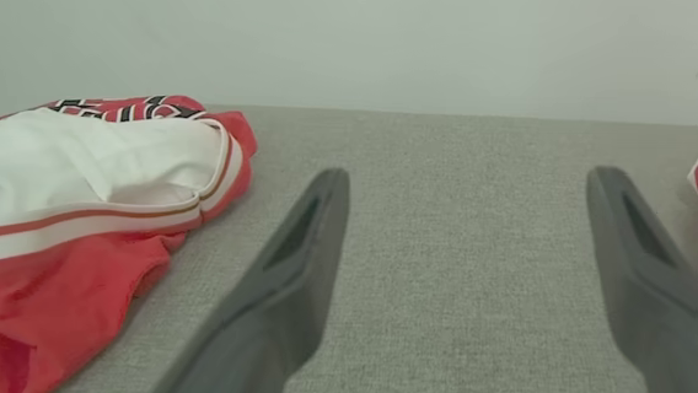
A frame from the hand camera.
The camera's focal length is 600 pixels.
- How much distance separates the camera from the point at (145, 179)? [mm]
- The depth is 311 millimeters.
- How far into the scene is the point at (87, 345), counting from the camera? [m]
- I'd say 0.269 meters.
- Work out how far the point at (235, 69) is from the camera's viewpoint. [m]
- Close to 0.673 meters.
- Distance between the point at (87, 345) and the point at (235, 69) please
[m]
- My estimate is 0.451 meters.
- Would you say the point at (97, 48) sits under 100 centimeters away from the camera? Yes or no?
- yes
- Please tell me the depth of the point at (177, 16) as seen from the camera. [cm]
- The point at (177, 16) sits about 65.5 centimeters away.
